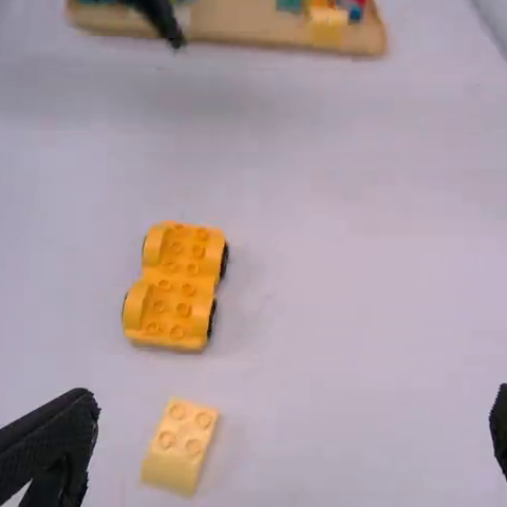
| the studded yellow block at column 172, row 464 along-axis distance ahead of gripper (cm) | 9.1 |
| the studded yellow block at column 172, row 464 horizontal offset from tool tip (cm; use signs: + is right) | -7.2 |
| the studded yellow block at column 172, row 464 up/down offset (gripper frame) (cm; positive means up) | -13.7 |
